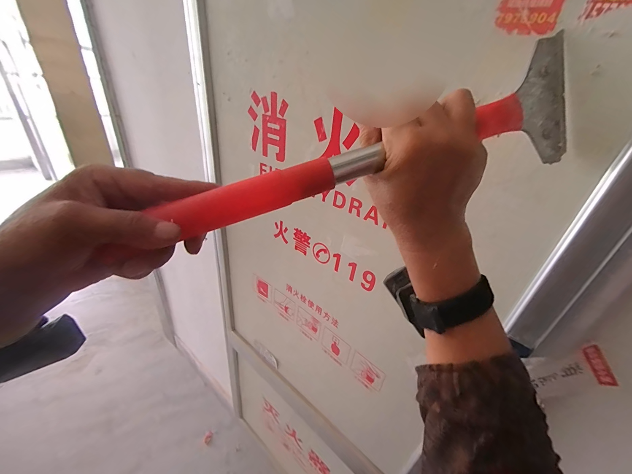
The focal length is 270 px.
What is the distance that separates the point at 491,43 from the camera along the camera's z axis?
25.4 centimetres

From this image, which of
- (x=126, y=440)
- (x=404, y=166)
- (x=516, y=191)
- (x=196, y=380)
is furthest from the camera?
(x=196, y=380)

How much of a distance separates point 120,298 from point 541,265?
6.936ft

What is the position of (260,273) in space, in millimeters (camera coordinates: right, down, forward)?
(-136, 90, 660)

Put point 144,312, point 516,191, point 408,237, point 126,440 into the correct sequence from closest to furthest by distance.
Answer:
1. point 408,237
2. point 516,191
3. point 126,440
4. point 144,312

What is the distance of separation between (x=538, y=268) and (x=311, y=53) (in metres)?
0.377

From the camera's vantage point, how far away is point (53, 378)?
4.607 ft

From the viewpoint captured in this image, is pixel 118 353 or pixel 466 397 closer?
pixel 466 397

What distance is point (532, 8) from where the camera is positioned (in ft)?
0.752

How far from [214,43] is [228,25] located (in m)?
0.053

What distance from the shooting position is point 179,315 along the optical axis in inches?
52.72

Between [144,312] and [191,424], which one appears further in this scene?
[144,312]

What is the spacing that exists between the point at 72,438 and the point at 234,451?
0.816 meters

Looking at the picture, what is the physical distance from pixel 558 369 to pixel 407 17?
1.363 ft

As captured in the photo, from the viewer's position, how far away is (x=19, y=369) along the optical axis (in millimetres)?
228

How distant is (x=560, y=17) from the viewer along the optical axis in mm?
221

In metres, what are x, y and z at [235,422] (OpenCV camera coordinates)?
(-0.397, 0.917, 1.341)

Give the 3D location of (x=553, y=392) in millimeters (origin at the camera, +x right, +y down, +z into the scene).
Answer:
(284, 186, 324)

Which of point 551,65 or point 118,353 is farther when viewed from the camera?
point 118,353

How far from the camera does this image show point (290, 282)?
0.596 metres

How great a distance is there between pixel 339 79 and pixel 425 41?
11.2cm

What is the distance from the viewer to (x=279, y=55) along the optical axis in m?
0.403

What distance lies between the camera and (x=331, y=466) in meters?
0.931
